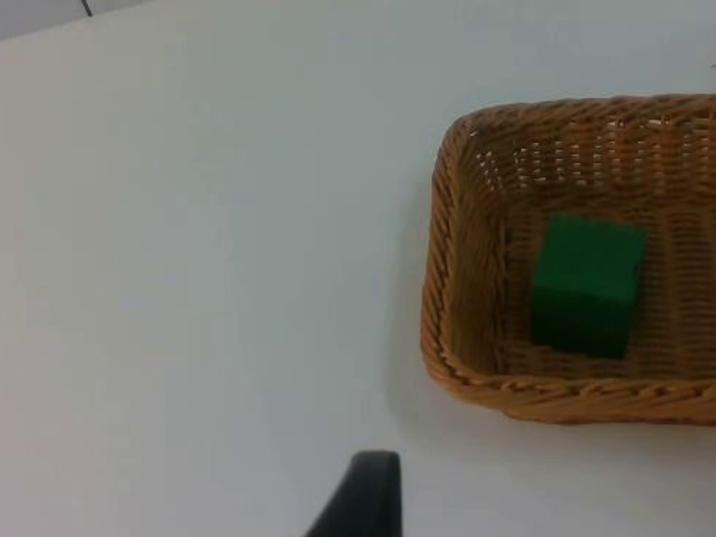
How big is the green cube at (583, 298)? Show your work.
Actual size ≈ 6.8 cm
Edge pixels: (574, 352), (597, 220)
Size in the image = √((597 - 574)² + (352 - 220)²) = 134 px
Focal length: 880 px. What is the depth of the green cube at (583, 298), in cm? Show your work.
Depth = focal length · actual size / size in the image = 880 · 6.8 / 134 = 44.7 cm
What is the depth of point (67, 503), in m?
0.442
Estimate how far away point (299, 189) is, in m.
0.566
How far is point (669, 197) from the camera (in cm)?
51.1
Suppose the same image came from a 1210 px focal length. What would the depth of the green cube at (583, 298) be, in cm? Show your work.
Depth = focal length · actual size / size in the image = 1210 · 6.8 / 134 = 61.4 cm
